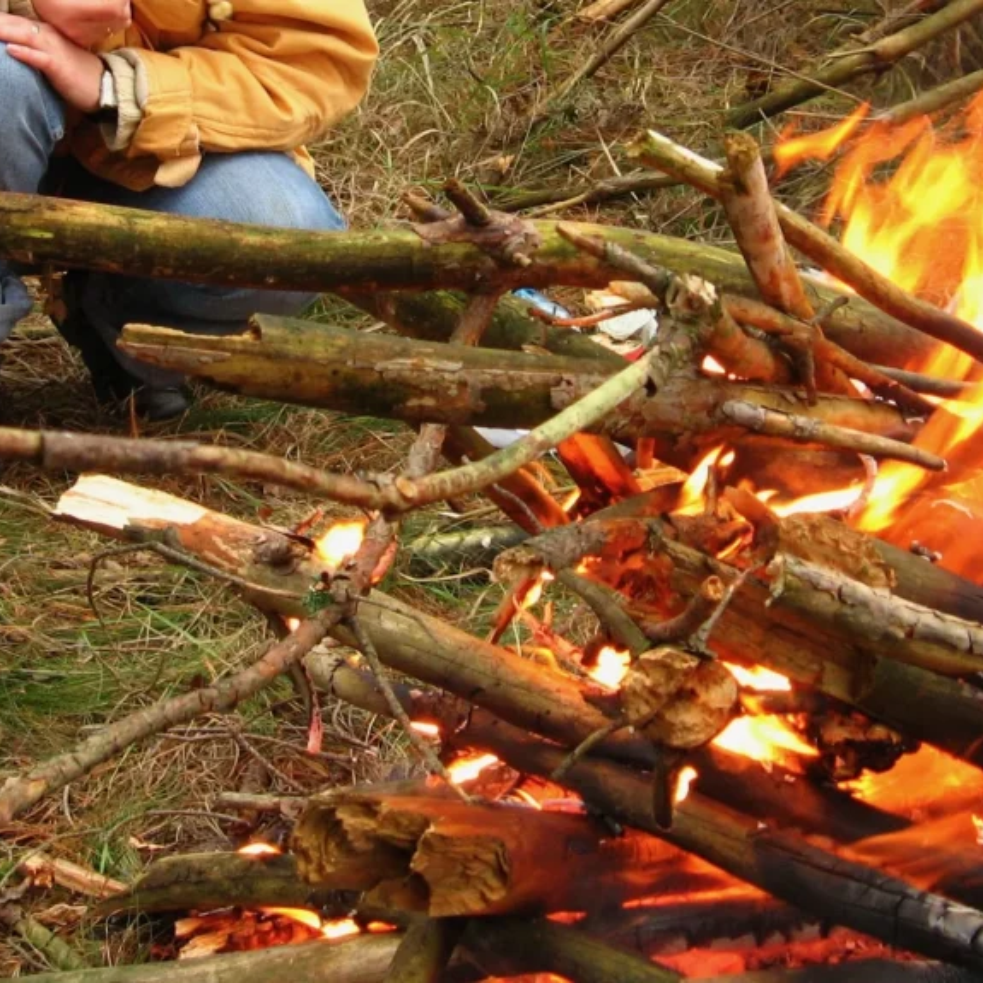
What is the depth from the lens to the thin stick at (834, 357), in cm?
215.0
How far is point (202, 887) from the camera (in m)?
2.469
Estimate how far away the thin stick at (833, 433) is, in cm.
192.3
